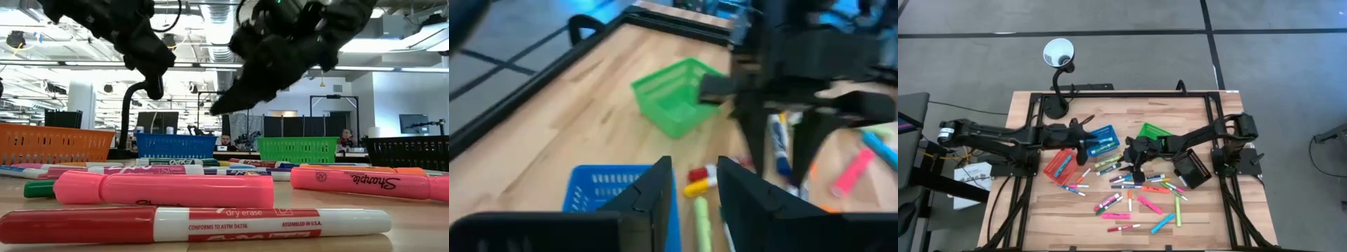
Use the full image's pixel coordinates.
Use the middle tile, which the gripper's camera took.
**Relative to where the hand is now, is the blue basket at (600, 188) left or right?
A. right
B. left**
B.

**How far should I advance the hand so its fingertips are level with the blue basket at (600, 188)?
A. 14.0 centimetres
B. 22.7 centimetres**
A.

